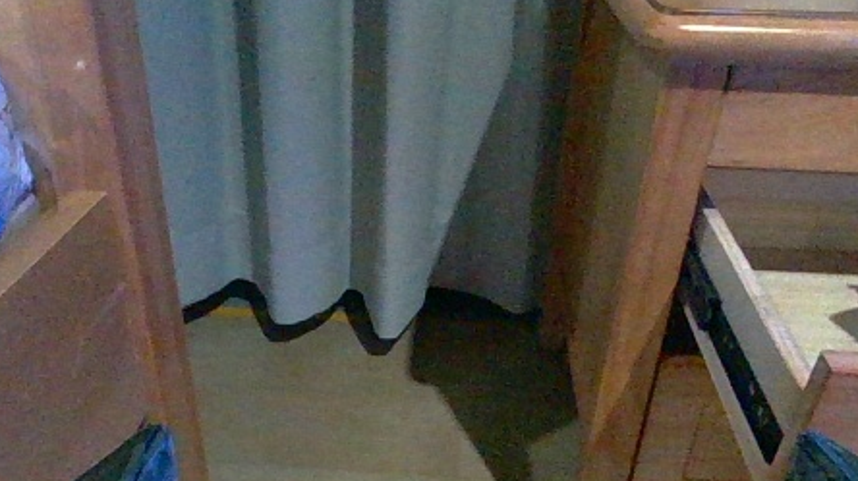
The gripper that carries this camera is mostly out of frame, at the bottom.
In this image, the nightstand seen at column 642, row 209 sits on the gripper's right.
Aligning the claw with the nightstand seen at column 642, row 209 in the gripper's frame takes 6in right and 5in down.
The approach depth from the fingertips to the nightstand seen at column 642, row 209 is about 15in.
